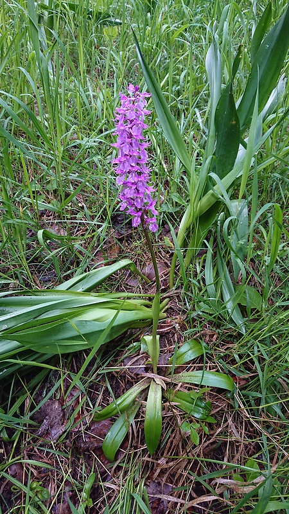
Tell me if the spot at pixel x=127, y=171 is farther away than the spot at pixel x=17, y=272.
Nope.
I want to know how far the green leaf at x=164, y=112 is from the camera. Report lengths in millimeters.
Around 447 mm.
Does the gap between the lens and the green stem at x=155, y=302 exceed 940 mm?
Nope.
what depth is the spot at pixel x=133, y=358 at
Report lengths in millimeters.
Around 418 mm.
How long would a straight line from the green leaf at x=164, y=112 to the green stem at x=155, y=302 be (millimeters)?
Around 204 mm.
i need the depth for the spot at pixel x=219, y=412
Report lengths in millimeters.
Around 383 mm.
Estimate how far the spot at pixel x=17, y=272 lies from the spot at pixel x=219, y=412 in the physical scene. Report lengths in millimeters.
Around 258 mm.
